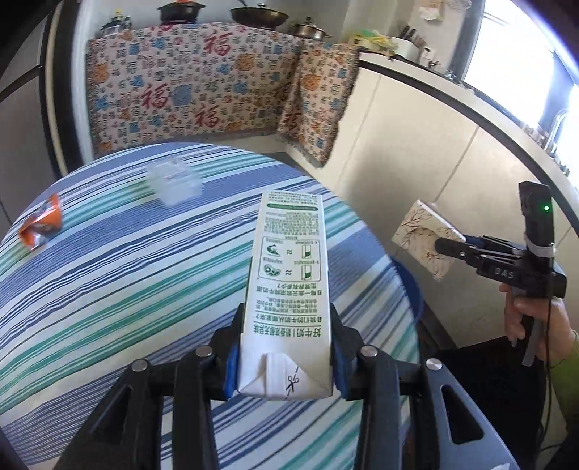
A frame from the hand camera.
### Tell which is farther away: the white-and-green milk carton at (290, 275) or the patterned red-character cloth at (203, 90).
the patterned red-character cloth

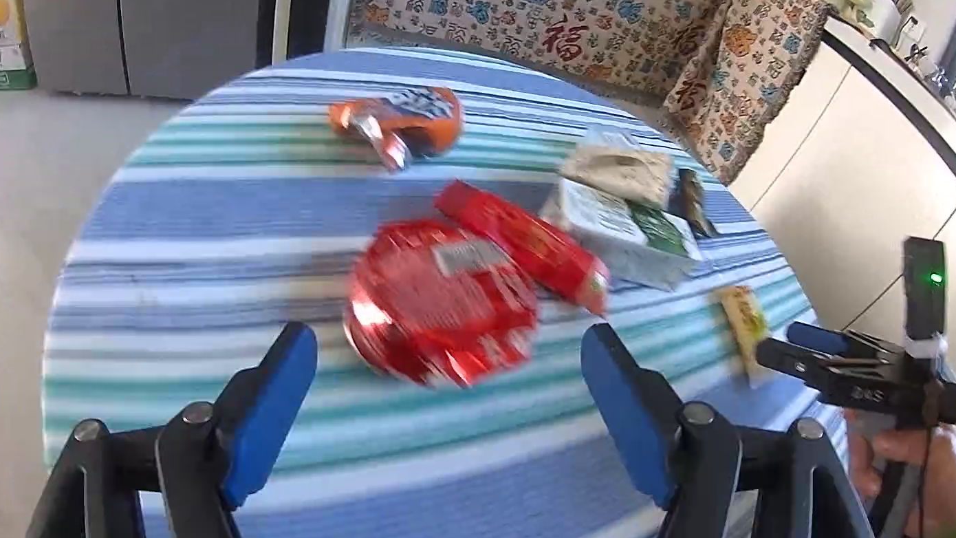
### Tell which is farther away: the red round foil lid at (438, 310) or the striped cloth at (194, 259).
the striped cloth

